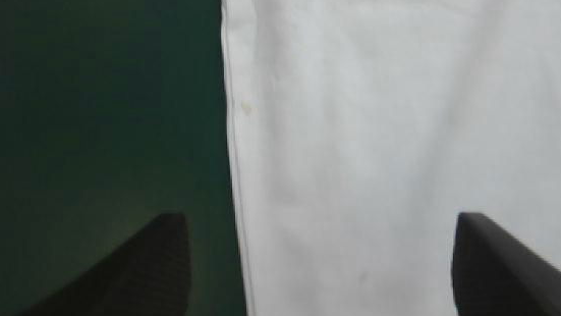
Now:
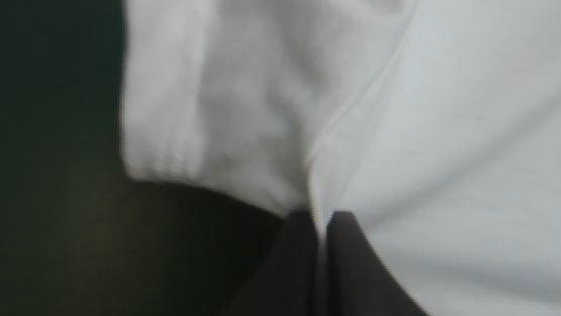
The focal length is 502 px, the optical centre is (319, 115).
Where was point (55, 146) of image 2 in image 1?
out of view
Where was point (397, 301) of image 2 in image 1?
on the gripper
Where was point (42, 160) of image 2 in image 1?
out of view
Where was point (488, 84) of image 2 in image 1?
out of view
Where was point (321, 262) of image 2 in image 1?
on the gripper
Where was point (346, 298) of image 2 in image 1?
on the gripper
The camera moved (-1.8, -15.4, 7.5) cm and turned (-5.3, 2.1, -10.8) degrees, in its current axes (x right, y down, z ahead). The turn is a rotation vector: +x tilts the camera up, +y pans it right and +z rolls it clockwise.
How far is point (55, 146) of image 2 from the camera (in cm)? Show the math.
Match in image 1: out of view, so can't triangulate
Estimated depth ≈ 19.1 cm
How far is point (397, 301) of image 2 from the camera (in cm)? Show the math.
Match in image 1: it moves with the camera, so can't triangulate
Estimated depth ≈ 7.9 cm
